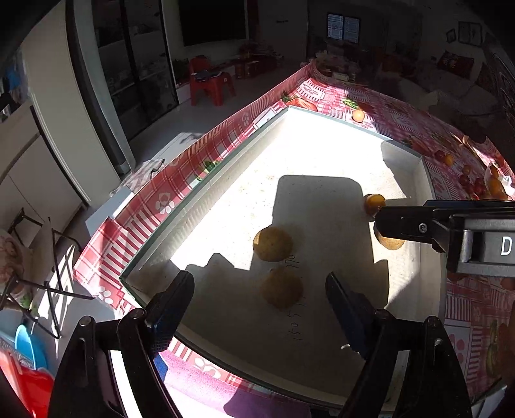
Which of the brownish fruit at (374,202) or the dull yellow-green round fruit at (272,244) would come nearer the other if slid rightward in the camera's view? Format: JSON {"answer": "the dull yellow-green round fruit"}
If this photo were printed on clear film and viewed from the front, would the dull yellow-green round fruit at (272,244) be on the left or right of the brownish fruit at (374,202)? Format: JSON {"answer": "left"}
